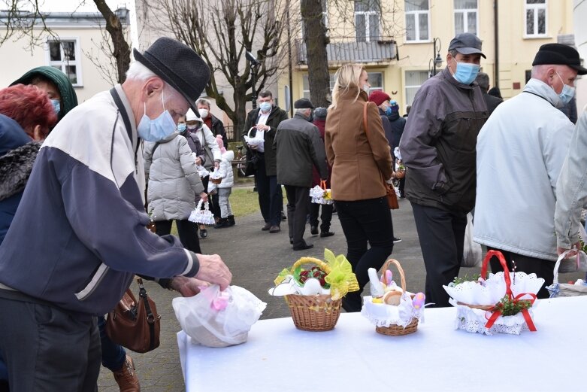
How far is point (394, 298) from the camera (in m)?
3.055
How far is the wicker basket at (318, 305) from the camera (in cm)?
314.3
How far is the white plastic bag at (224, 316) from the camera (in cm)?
297.5
